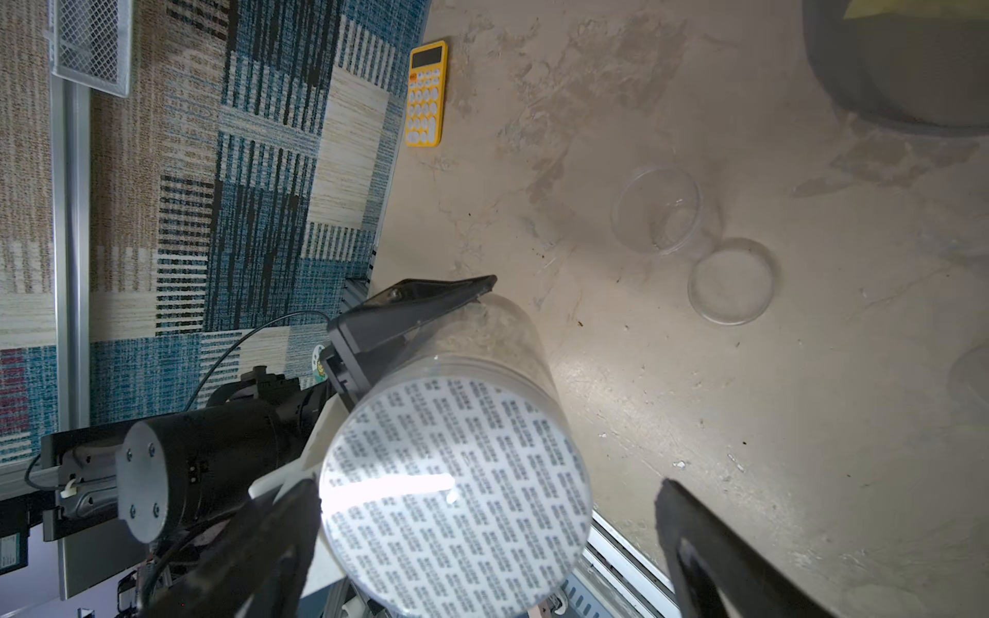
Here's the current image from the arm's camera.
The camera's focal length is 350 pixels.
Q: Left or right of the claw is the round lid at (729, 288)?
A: right
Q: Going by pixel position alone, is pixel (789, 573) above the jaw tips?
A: no
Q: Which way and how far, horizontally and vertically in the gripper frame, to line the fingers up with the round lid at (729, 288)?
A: right by 22.2 cm, then down by 4.3 cm
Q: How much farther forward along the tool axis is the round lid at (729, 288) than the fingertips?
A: 23.6 cm
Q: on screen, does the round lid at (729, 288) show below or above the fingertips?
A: above
